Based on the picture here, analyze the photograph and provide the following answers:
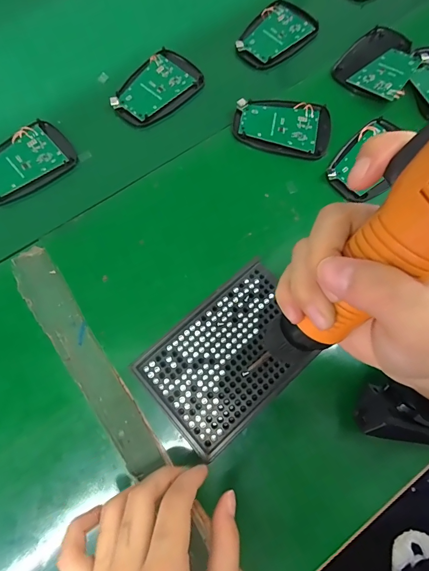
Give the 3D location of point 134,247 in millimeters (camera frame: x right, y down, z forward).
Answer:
(-74, -35, 318)

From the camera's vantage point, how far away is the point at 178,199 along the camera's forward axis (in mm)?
326

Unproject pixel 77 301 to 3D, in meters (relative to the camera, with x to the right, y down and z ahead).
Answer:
(-0.118, 0.014, 0.297)

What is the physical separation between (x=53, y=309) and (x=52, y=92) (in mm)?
236

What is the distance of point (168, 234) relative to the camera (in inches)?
12.74

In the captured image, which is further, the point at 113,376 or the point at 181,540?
the point at 113,376

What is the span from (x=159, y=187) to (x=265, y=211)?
4.07 inches

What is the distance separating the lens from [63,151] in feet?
1.119

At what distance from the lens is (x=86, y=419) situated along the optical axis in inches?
10.68

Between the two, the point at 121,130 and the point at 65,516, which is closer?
the point at 65,516

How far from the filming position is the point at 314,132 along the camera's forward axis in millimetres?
344

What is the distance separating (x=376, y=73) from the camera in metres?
0.360

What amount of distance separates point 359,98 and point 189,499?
1.283 feet

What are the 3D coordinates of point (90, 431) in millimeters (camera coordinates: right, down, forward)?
(-97, 114, 268)

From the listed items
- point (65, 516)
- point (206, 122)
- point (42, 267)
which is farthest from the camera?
point (206, 122)

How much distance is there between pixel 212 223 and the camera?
324 millimetres

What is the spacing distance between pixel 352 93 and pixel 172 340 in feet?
1.034

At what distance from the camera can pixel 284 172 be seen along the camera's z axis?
1.087 ft

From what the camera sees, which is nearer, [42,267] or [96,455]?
[96,455]

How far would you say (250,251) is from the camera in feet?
1.045

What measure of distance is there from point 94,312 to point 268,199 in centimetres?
18.9

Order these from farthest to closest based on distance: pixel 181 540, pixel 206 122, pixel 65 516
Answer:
pixel 206 122
pixel 65 516
pixel 181 540

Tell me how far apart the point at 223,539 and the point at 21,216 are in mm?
308
